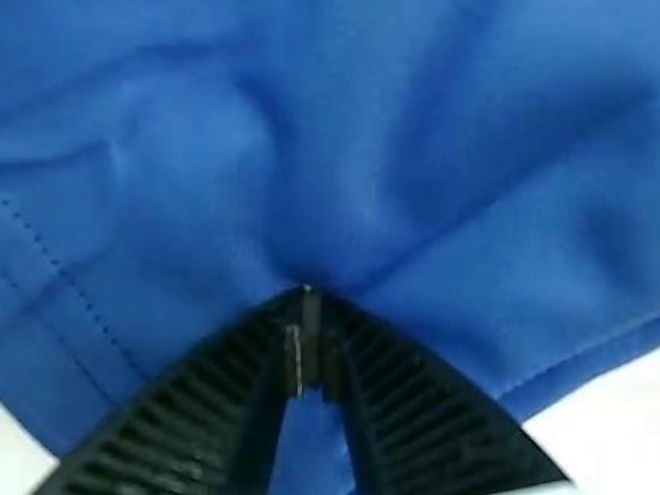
Looking through the camera, point 352,183 is about 12 cm away.
Relative to the camera, point 443,73 sits at a depth of 11 cm.
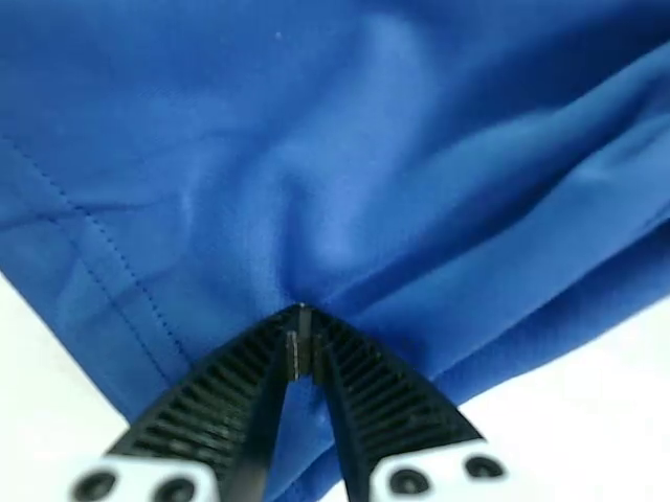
Looking through the camera, point 563,415 is about 13 cm away.
Relative to the camera, point 25,360 sits at a depth of 13 cm.
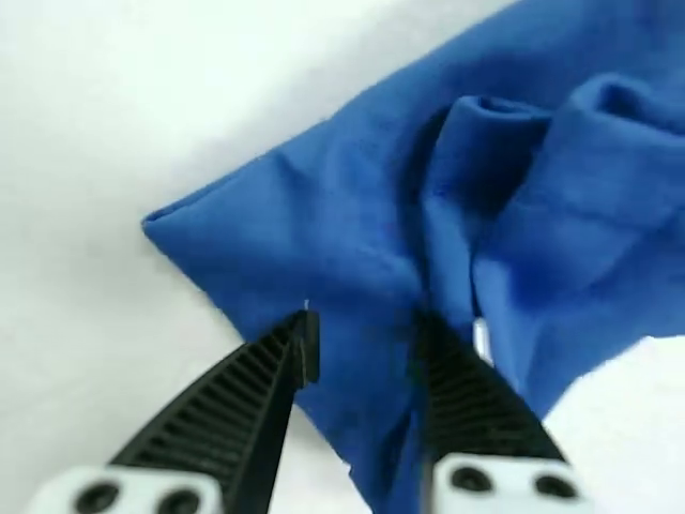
Looking through the camera, point 543,41 is about 13 cm away.
Relative to the camera, point 367,101 sits at a depth of 13 cm.
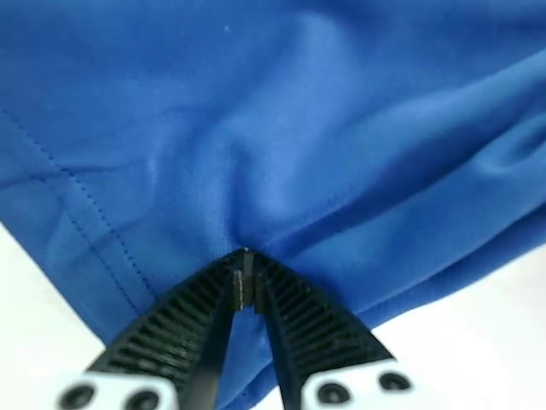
Looking through the camera, point 24,310 is about 13 cm away.
Relative to the camera, point 57,307 sits at a depth of 13 cm.
